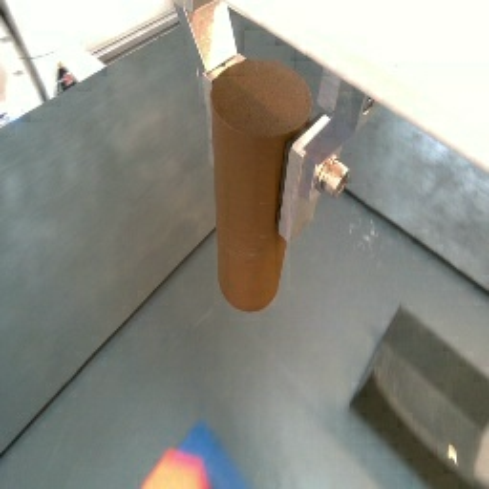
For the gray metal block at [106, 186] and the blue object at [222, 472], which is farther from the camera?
gray metal block
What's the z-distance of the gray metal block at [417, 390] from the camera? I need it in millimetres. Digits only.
339
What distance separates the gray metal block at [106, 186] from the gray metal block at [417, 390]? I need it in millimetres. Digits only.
407
